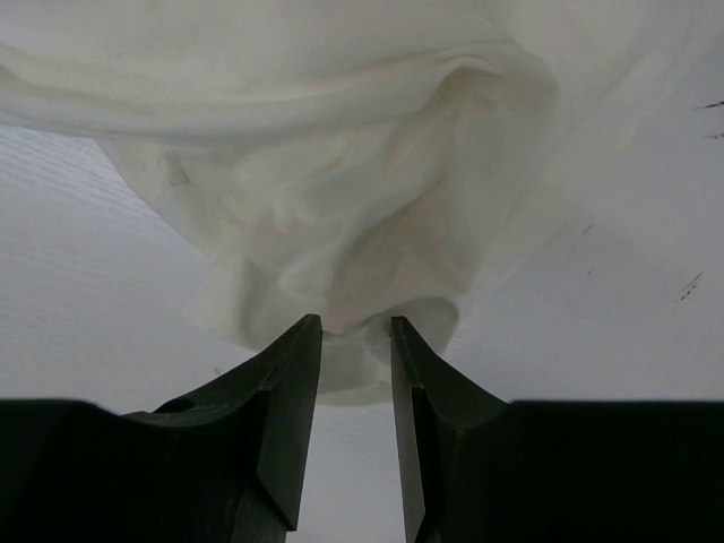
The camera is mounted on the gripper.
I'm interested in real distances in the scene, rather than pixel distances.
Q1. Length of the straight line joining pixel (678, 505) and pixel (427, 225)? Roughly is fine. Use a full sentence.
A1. Measured in 3D, the distance from pixel (678, 505) to pixel (427, 225) is 0.15 metres.

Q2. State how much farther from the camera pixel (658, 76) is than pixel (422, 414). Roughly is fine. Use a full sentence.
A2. Compared with pixel (422, 414), pixel (658, 76) is farther from the lens by 0.09 metres.

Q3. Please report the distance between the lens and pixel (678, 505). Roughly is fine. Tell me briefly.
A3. The distance between the lens and pixel (678, 505) is 0.03 metres.

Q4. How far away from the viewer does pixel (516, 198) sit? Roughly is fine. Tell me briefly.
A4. The picture puts pixel (516, 198) at a depth of 0.18 metres.

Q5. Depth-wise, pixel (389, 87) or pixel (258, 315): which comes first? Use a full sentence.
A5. Weighing pixel (389, 87) against pixel (258, 315) for camera distance, the nearer is pixel (389, 87).

